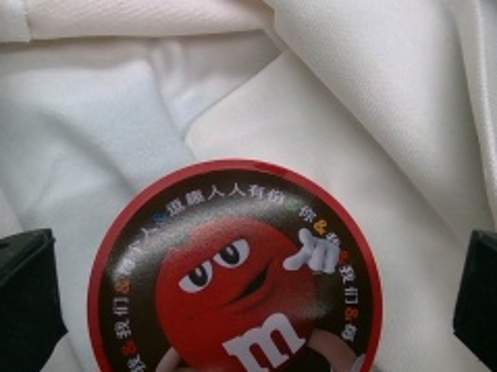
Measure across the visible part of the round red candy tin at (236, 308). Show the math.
True size ≈ 6.3 cm
Opposite edges: (88, 308), (381, 308)
Size in pixels = 381 - 88 = 293 px
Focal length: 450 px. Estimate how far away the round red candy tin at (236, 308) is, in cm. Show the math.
Depth = focal length × true size / size in pixels = 450 × 6.3 / 293 = 9.7 cm
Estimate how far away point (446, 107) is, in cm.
15.0
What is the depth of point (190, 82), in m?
0.183
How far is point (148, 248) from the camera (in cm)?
9.6
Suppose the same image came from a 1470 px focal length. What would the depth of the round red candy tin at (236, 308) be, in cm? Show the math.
Depth = focal length × true size / size in pixels = 1470 × 6.3 / 293 = 31.6 cm
